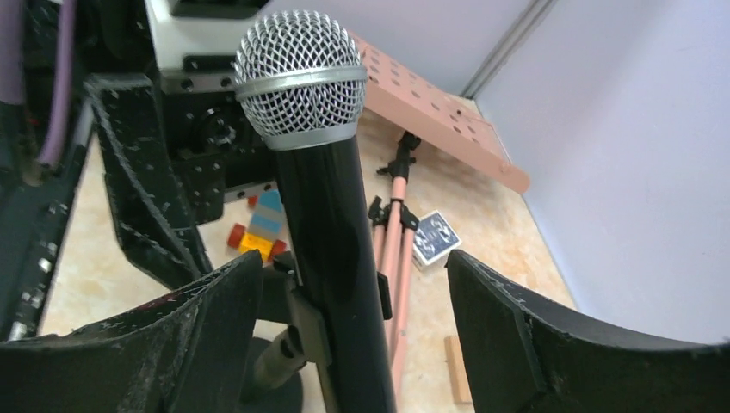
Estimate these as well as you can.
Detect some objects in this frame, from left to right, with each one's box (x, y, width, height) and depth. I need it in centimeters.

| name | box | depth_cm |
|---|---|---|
| colorful toy car | [227, 189, 60, 73] | 39.3 |
| pink music stand | [350, 32, 179, 369] | 60.7 |
| small white box | [413, 211, 48, 59] | 54.1 |

